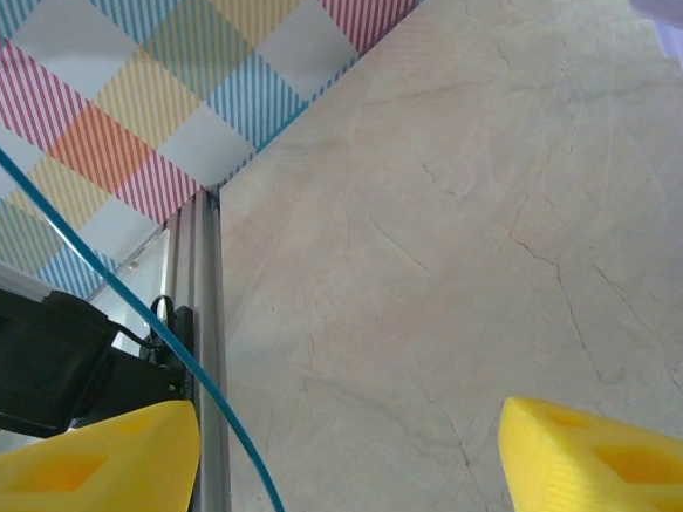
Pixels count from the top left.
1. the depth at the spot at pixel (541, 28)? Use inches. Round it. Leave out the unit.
13
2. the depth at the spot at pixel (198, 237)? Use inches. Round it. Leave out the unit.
21
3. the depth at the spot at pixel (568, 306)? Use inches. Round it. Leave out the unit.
8
